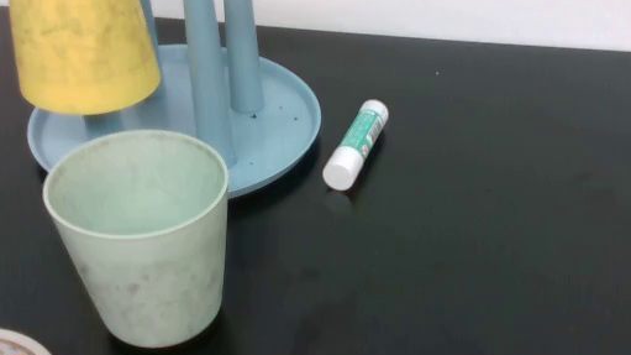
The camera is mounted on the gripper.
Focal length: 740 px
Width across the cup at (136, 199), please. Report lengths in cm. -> That'd be about 6.8 cm.
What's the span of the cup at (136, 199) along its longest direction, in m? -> It's about 0.098 m long.
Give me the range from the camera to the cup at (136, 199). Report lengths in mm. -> It's 352 mm away.
